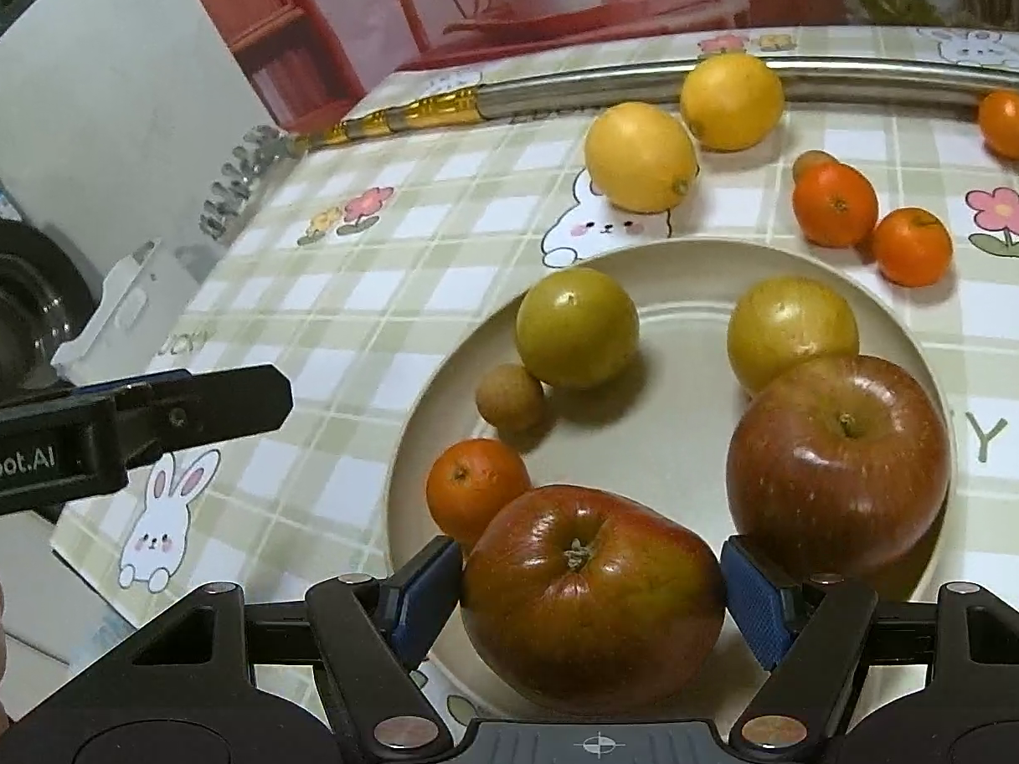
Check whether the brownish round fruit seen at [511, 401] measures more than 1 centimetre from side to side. yes
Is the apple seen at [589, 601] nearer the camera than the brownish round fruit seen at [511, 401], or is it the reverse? the apple
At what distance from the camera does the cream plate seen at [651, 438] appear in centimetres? about 23.5 centimetres
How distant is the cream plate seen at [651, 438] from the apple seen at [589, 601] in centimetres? about 12.1 centimetres
